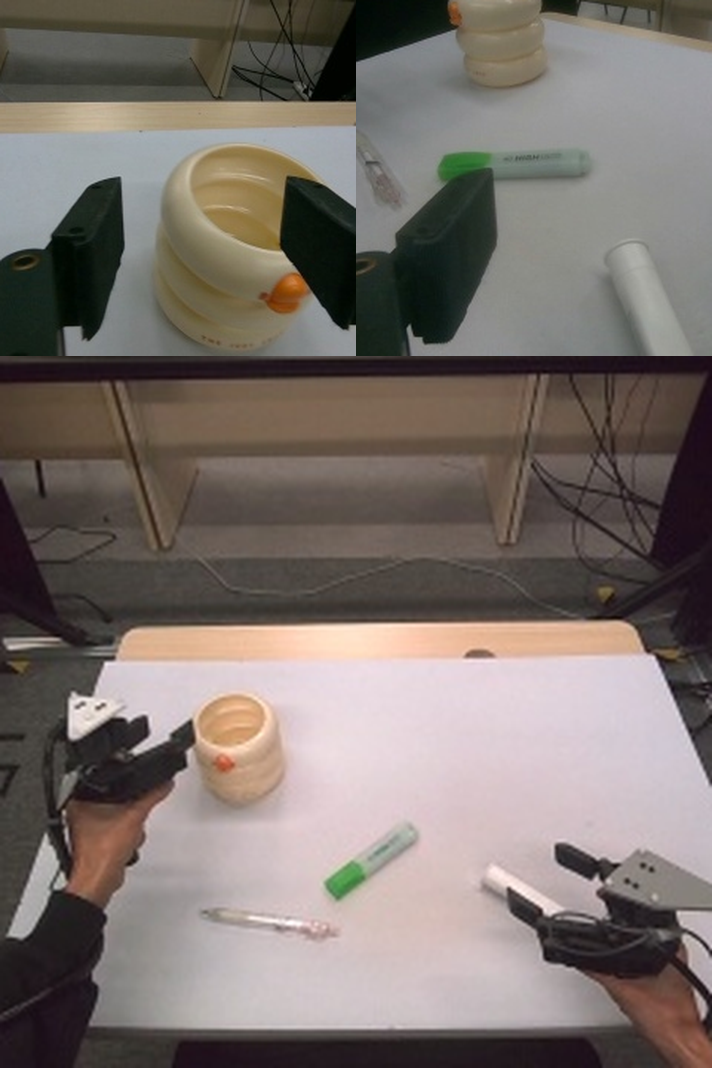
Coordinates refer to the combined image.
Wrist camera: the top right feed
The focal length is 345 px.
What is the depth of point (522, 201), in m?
0.257
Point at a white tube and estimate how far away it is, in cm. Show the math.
Location: (647, 304)
Endpoints: (625, 312), (667, 294)
Apparent span = √((667 − 625)² + (312 − 294)²) = 46 px
Actual span ≈ 2.2 cm
Depth = focal length × actual span ÷ apparent span = 345 × 2.2 ÷ 46 = 16.5 cm
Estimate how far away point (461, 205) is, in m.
0.078
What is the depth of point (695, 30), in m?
1.897
